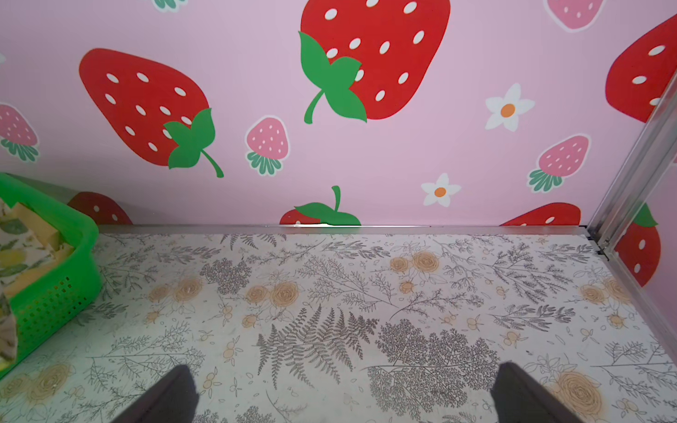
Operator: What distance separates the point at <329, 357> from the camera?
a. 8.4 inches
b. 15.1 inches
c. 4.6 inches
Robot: b.
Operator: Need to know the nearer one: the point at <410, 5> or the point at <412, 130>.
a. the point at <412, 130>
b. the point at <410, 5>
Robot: b.
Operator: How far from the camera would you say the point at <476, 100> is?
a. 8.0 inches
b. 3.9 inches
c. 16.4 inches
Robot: c.
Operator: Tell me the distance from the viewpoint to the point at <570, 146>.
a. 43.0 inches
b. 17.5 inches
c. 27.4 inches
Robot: b.
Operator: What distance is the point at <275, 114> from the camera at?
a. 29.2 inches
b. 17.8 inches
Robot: b.
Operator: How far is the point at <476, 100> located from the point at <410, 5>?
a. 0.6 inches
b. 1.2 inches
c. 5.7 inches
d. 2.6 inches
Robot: c.
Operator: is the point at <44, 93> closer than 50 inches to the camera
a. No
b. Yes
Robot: b.
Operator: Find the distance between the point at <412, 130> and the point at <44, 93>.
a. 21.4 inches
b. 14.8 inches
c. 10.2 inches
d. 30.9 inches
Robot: a.
